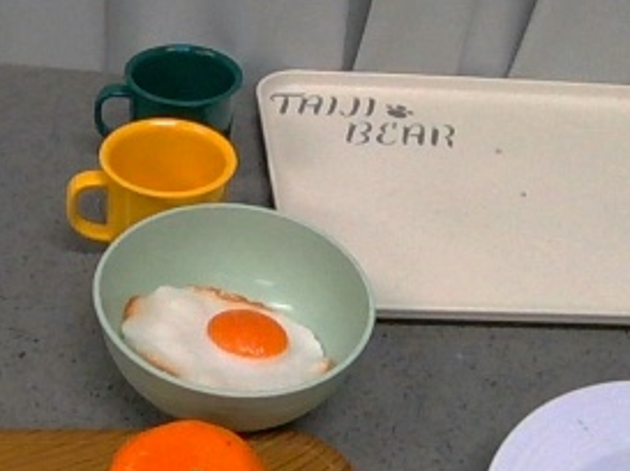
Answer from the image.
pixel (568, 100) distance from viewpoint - 75.3 centimeters
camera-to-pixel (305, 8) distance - 68.9 centimeters
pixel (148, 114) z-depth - 55.7 centimeters
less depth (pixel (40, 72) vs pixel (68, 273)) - pixel (68, 273)
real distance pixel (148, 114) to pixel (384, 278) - 17.2 centimeters
